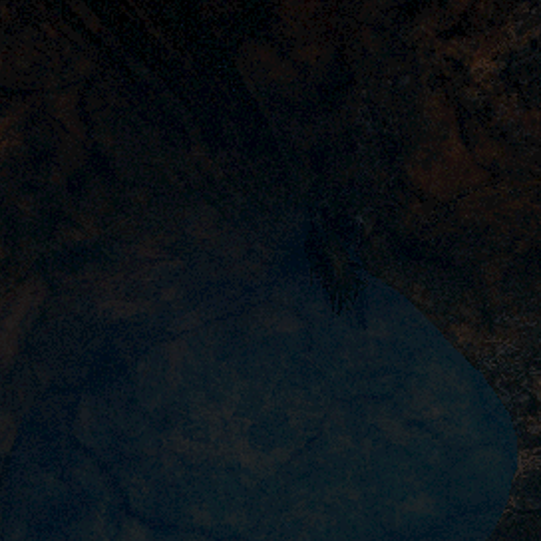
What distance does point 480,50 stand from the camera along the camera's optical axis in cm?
423

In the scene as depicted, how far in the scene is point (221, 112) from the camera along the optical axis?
20.9ft

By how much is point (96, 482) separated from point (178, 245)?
4.32 meters

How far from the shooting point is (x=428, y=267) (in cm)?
621

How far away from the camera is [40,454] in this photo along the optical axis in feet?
32.1

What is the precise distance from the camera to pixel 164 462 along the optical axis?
10347mm

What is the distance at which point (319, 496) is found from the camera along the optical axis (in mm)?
10232

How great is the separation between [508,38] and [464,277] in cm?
245

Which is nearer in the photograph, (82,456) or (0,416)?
(0,416)

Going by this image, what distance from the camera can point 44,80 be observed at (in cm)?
505

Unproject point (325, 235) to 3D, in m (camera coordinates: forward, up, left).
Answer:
(7.26, 0.36, -0.61)

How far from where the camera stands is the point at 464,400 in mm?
11810

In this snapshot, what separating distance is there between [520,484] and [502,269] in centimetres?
199

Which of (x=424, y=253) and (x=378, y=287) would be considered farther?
(x=378, y=287)

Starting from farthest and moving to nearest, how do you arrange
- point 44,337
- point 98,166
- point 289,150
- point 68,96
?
point 44,337 → point 289,150 → point 98,166 → point 68,96

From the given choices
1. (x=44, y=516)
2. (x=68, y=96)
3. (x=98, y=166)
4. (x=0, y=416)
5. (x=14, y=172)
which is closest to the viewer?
(x=68, y=96)

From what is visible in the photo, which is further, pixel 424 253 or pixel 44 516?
pixel 44 516

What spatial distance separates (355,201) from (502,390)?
2.30 m

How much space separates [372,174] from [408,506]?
23.2 ft

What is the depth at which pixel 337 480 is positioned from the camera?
10.4 m

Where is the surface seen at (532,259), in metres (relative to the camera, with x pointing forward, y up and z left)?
(5.23, 0.06, -2.11)

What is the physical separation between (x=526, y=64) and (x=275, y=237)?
209 inches

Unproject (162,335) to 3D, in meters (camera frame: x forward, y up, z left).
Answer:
(10.09, -1.07, 1.74)
